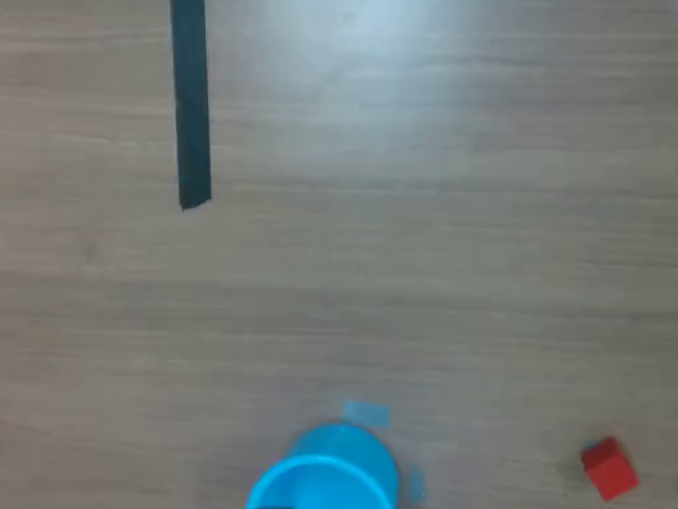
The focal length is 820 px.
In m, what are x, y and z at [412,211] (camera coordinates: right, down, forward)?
(0.050, -0.029, 0.547)

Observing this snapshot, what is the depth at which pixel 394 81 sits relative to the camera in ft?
1.746

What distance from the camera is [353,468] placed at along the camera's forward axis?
0.513 meters

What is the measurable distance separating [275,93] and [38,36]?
0.169 metres

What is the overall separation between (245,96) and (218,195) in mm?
71

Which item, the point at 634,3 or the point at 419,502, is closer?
the point at 634,3

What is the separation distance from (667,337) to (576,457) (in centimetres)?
10.3

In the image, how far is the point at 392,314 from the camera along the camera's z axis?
56.5 cm

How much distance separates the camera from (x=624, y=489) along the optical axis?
0.533 m

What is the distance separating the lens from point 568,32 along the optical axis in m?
0.507

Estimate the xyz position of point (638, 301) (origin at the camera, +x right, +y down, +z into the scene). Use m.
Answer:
(0.195, 0.031, 0.533)

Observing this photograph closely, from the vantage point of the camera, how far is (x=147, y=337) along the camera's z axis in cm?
60.1

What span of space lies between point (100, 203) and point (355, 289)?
19.1 cm

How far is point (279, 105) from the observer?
1.801 feet

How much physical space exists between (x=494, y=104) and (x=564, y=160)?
5.8 cm

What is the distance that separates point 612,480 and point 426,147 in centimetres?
24.8

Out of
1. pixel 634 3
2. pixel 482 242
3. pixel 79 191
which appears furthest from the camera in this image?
pixel 79 191

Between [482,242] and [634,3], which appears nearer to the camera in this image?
[634,3]

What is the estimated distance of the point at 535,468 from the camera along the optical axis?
568 millimetres

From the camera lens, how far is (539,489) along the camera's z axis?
1.873 ft

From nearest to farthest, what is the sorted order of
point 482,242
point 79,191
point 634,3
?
point 634,3, point 482,242, point 79,191

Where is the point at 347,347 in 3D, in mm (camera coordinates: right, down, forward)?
(6, 65, 575)

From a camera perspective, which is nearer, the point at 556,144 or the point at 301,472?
the point at 556,144
